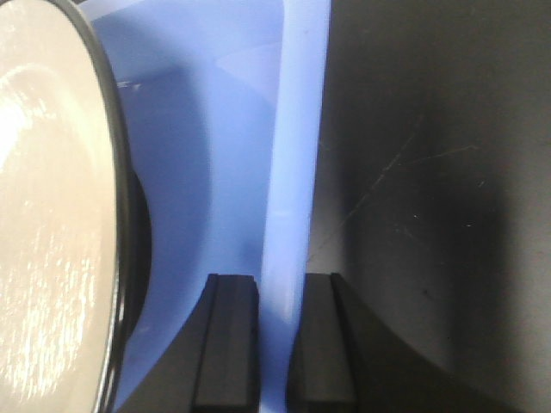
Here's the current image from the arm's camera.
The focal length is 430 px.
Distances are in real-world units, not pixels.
The distance from point <301, 386> to point <228, 123> is 13.3cm.
Point <178, 167> lies at roughly 19.9cm from the camera.
Relative to the camera, point <267, 217> sits at a depth of 10.5cm.
Depth comparison of point <304, 62> and point <81, 323>: the farther is point <81, 323>.
Point <154, 255> lies at roughly 19.9cm from the camera.
Between point <228, 123> and point <301, 386>, the lens is nearest to point <301, 386>.
The estimated distance from point <81, 323> to point <154, 255> is 5.5cm.
